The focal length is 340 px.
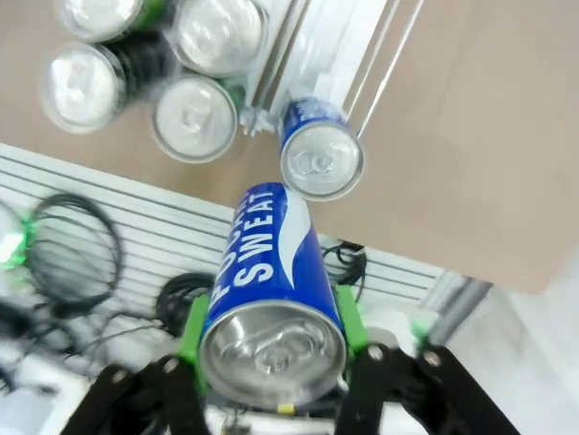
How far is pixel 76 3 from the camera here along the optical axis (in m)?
0.139

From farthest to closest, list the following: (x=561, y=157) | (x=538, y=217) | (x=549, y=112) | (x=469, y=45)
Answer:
(x=538, y=217)
(x=561, y=157)
(x=549, y=112)
(x=469, y=45)

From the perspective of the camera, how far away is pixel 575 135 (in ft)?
1.138

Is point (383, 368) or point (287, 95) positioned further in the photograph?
point (287, 95)

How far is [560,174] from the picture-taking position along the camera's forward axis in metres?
0.376

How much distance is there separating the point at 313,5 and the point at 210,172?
0.647 feet

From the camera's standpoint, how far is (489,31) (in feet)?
0.934

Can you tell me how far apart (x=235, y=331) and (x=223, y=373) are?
0.017 meters

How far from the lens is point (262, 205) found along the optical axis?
182mm

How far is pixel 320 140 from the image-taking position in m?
0.198

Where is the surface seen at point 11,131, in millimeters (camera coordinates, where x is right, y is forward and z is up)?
(-329, 303, 103)

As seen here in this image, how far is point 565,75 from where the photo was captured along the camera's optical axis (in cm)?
30.5

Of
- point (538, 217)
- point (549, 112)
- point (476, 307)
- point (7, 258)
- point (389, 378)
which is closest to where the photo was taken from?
point (389, 378)

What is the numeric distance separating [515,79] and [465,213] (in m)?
0.179

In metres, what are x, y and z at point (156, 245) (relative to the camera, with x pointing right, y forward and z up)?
(-0.232, 0.570, -0.048)

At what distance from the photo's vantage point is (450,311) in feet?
5.975

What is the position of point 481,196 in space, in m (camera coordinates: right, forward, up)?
(0.242, 0.388, 0.027)

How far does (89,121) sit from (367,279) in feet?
1.817

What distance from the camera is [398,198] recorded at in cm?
38.3

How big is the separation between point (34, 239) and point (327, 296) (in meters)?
0.647

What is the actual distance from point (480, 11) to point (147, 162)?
1.277 ft

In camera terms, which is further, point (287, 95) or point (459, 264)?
point (459, 264)

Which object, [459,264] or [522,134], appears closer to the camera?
[522,134]
